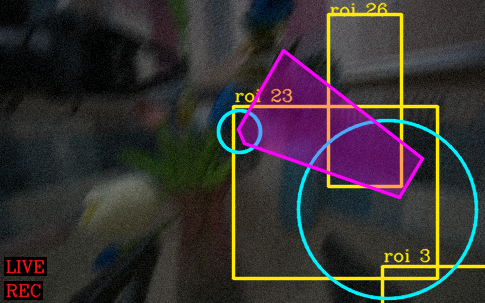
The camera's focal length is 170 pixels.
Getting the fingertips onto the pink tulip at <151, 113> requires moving 114 millimetres to the left, 26 millimetres up and 160 millimetres forward.
